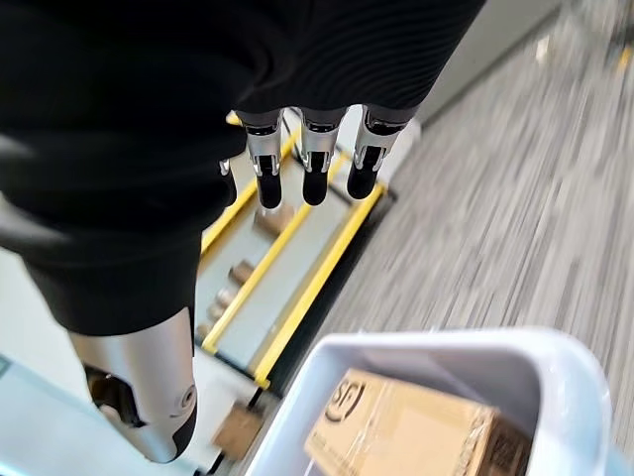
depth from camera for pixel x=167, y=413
About 3.1 in
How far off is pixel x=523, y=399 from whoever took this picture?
About 7.9 in
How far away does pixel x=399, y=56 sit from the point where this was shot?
About 2.7 in
